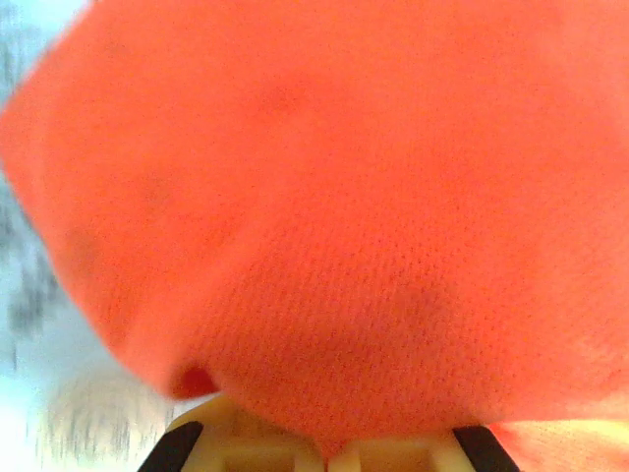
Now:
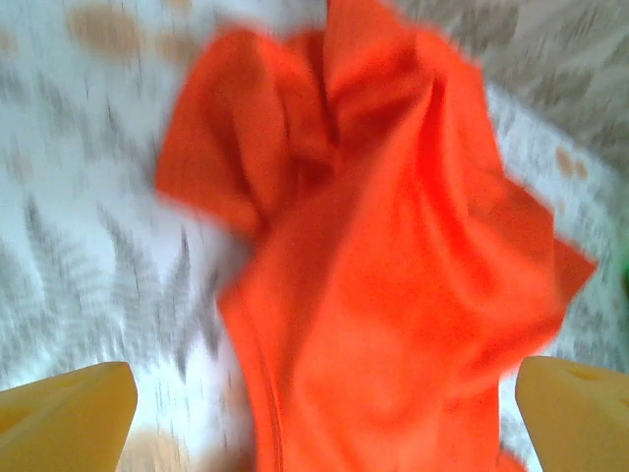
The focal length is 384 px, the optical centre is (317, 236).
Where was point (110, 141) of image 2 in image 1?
out of view
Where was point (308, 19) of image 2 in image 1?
out of view
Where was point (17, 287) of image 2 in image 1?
out of view
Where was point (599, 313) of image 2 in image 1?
out of view
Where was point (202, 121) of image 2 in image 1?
out of view
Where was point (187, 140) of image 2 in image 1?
out of view
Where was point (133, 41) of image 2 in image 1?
out of view
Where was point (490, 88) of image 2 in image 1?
out of view
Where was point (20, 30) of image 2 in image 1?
out of view
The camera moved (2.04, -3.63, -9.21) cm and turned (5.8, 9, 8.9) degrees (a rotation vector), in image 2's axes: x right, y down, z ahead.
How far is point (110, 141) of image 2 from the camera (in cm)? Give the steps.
Same point in image 1: out of view, so can't triangulate
Estimated depth ≈ 20.7 cm
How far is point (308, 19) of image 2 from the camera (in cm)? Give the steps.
Same point in image 1: out of view, so can't triangulate
Estimated depth ≈ 30.3 cm
